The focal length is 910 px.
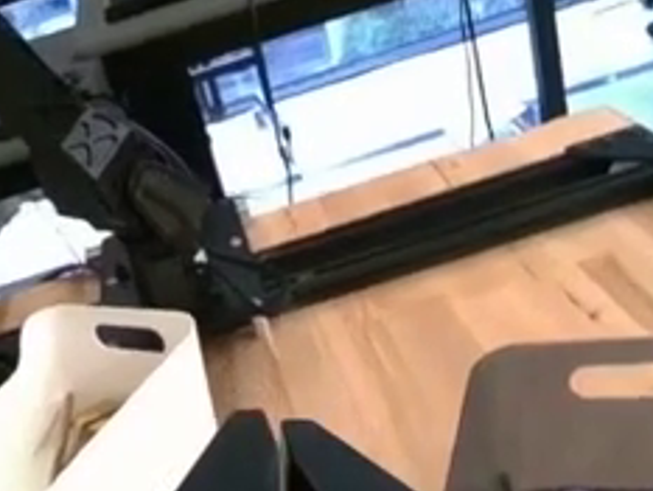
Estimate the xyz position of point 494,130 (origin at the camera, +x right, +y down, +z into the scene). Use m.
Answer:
(0.510, -0.355, 2.953)

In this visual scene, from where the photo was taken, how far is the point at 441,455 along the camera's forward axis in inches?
19.66

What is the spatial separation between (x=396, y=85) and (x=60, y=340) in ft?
10.007

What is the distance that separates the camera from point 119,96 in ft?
3.315

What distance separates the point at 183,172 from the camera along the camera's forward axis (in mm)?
641

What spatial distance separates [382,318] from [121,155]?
210 mm

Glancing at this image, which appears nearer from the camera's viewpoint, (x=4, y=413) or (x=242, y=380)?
(x=4, y=413)

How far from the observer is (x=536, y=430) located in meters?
0.440

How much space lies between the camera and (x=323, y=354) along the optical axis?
61.4cm

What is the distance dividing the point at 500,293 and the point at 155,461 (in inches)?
10.46

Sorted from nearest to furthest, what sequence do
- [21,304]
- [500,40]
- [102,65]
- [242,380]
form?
[242,380] < [21,304] < [102,65] < [500,40]

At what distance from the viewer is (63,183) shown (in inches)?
23.17

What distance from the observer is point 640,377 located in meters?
0.433

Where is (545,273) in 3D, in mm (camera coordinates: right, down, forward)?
(145, 20, 638)

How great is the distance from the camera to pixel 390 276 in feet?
2.235

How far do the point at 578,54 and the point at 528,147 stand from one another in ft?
9.117

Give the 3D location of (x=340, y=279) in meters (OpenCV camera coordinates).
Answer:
(0.008, 0.025, 0.677)

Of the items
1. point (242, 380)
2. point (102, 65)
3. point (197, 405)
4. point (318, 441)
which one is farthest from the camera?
point (102, 65)

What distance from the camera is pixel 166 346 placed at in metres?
0.561

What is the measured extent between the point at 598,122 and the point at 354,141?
234.7 cm

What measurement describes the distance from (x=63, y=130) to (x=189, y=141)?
0.474 m

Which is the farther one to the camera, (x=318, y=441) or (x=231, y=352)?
(x=231, y=352)

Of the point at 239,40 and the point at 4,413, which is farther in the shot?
the point at 239,40
